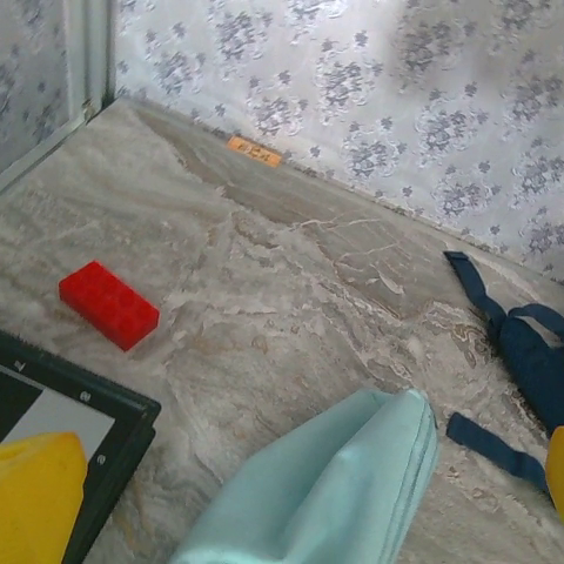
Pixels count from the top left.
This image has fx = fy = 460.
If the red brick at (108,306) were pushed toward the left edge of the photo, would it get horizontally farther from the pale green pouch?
yes
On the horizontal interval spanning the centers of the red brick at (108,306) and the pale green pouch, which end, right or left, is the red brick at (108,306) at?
left
